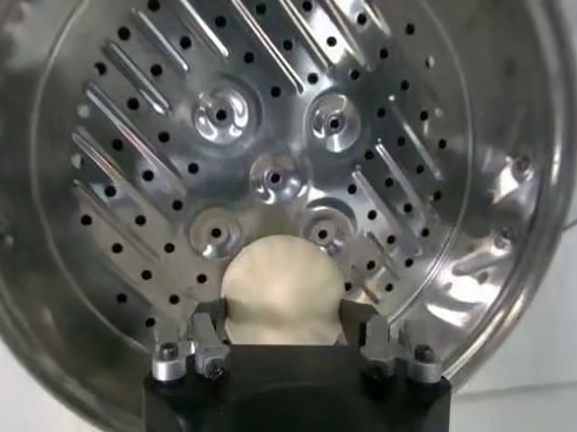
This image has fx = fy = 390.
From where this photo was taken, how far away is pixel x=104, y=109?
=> 213 millimeters.
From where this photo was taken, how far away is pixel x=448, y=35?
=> 253 millimeters.
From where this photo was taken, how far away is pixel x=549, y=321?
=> 548 millimeters.
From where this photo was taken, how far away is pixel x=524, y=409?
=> 523 millimeters.
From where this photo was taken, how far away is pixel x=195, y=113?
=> 229 millimeters.
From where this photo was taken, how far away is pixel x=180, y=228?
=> 239 millimeters.
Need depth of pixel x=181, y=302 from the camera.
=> 261 millimeters.
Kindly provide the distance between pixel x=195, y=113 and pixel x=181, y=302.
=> 126 millimeters.
